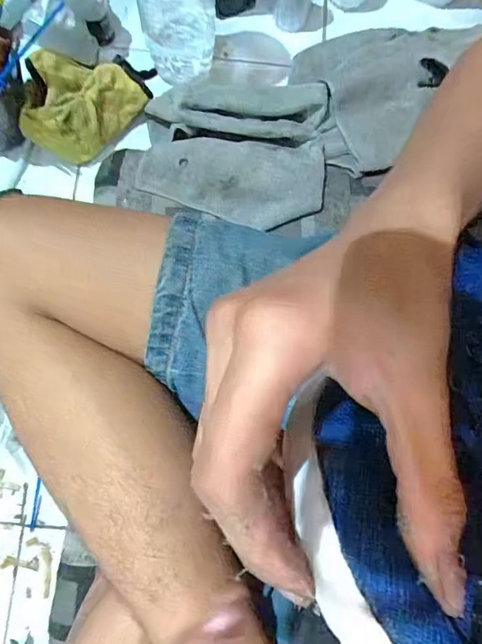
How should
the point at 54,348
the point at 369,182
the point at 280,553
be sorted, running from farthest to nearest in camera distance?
the point at 369,182 > the point at 54,348 > the point at 280,553

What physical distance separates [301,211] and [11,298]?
0.317m

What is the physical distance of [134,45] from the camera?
0.596 meters

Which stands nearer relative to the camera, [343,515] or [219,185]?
[343,515]

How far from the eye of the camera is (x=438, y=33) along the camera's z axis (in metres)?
0.572

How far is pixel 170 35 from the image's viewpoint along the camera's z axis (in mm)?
539

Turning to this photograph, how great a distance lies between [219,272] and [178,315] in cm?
4.4

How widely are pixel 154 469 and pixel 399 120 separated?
0.476m

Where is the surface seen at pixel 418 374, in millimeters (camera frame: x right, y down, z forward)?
(56, 16, 141)

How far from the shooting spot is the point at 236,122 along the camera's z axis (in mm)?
525

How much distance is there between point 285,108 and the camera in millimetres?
533

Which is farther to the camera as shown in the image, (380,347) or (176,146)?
(176,146)

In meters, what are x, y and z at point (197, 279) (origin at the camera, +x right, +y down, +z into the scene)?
(-0.032, -0.031, 0.330)

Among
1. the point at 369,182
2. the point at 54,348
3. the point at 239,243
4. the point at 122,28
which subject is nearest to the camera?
the point at 54,348

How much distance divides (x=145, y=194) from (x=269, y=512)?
0.443 meters

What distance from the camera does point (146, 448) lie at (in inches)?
12.19

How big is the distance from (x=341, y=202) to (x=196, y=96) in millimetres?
206

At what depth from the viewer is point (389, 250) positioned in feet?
0.515

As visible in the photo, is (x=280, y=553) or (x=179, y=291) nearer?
(x=280, y=553)

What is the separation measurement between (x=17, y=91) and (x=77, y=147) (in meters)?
0.081

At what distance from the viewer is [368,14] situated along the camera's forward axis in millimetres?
647

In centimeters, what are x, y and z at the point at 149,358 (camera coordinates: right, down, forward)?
(-6.8, 2.7, 33.4)

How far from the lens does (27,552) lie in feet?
1.519
